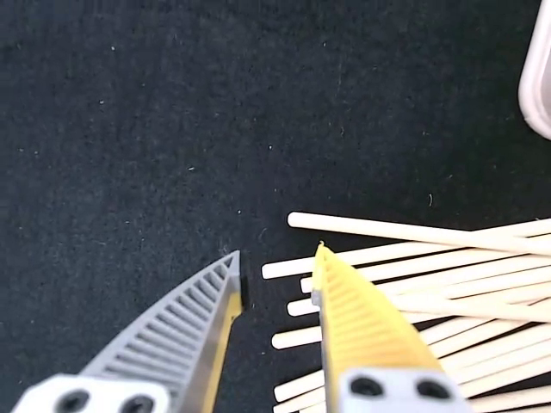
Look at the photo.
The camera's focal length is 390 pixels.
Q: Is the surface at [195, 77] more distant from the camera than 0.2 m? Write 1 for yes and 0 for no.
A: 0
